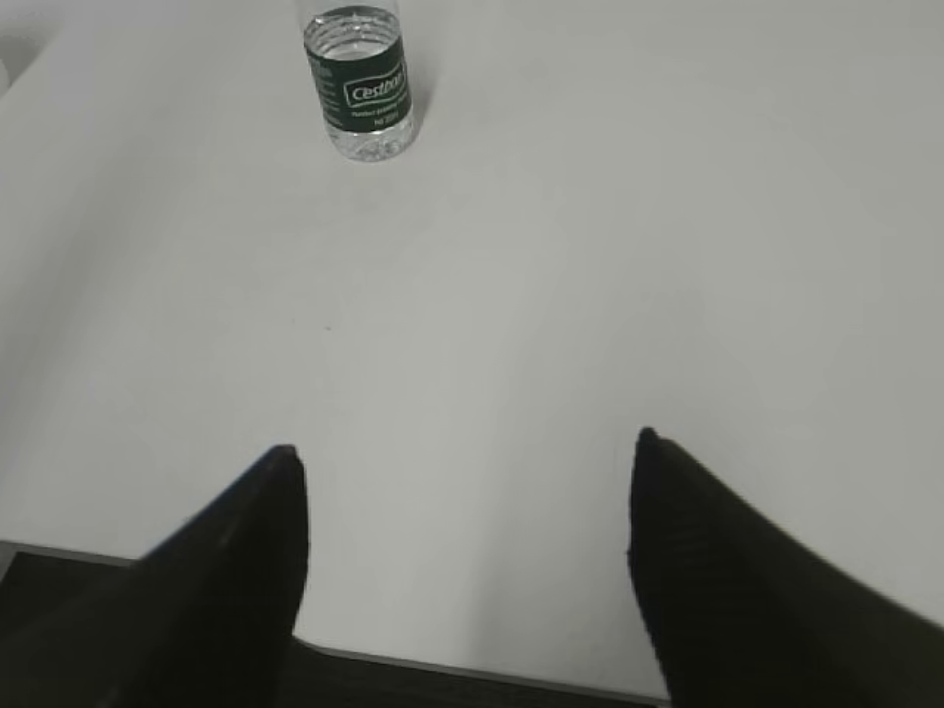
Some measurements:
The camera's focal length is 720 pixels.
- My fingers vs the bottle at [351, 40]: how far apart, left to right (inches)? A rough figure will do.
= left by 2
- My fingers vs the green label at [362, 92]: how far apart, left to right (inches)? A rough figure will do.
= left by 2
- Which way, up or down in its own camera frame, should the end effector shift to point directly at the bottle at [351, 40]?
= up
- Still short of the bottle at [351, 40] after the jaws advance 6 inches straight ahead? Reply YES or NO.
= YES
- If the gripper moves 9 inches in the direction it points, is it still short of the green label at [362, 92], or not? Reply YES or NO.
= YES
